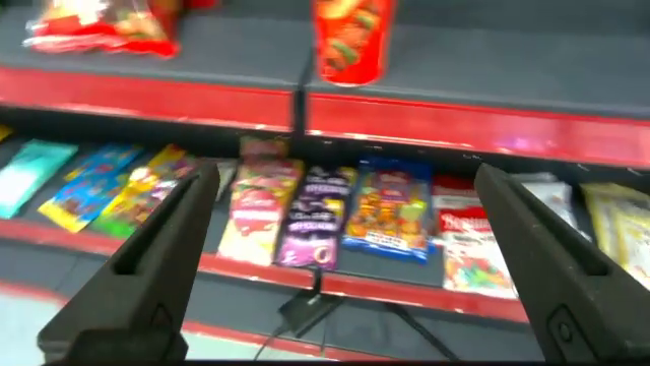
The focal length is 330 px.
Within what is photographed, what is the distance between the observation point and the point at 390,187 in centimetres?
70.0

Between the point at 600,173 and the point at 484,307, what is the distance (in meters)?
0.407

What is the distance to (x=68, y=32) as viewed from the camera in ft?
1.230

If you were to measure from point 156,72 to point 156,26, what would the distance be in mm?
59

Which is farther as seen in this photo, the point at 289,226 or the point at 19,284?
the point at 19,284

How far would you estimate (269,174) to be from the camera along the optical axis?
2.427 ft

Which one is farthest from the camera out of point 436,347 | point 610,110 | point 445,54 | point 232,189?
point 436,347

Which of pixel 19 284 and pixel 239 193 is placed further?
pixel 19 284

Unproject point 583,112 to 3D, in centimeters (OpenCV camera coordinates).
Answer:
(22.0, -6.5, 28.4)

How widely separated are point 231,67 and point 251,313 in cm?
78.7

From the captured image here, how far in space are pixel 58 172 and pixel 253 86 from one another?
0.849 metres

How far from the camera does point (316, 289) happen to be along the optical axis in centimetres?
64.4

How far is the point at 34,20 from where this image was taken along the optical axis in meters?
0.425

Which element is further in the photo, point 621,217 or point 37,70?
point 621,217

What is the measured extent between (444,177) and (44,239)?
36.24 inches

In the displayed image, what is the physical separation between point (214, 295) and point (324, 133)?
0.821m

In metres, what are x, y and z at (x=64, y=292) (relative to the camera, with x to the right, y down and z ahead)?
(-0.815, 0.324, 1.031)

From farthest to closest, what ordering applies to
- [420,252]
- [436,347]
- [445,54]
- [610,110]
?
1. [436,347]
2. [420,252]
3. [445,54]
4. [610,110]

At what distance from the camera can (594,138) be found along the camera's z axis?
287mm

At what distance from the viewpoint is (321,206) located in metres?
0.699

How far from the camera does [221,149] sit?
82.6 cm

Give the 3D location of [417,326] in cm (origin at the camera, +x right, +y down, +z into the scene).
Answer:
(25.9, 39.1, 93.9)

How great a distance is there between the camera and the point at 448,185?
28.63 inches
